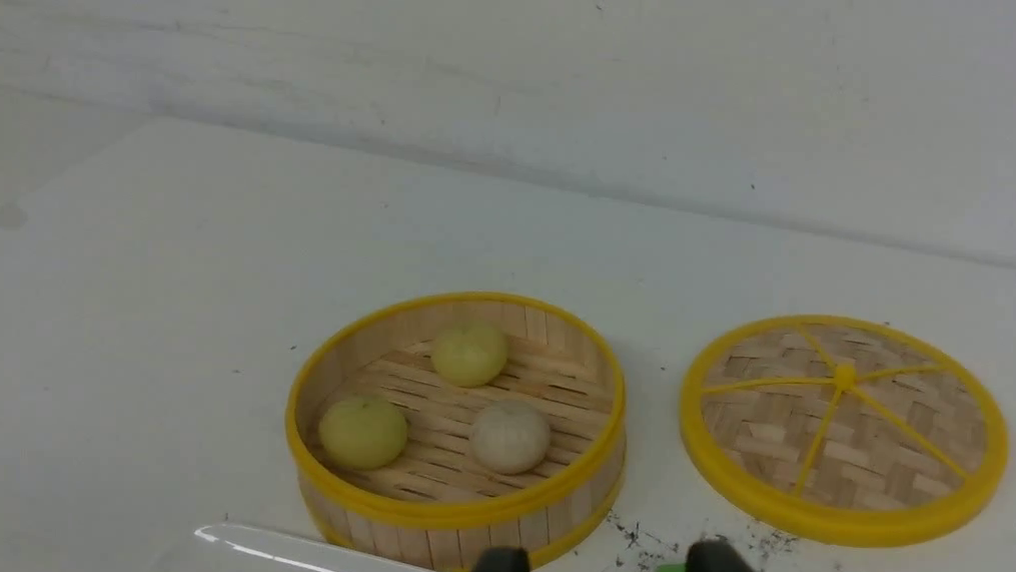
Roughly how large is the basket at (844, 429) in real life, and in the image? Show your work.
Physical span ≈ 21.6 cm
Edges: (681, 394), (1003, 467)
Apparent span = √((1003 − 681)² + (467 − 394)²) = 330 px
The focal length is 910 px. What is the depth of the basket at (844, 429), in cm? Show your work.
Distance from the camera = focal length × physical span / apparent span = 910 × 21.6 / 330 = 59.6 cm
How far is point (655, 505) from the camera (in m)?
0.60
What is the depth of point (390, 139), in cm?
103.1
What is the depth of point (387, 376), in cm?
67.6
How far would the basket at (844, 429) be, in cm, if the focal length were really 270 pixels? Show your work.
Distance from the camera = focal length × physical span / apparent span = 270 × 21.6 / 330 = 17.7 cm
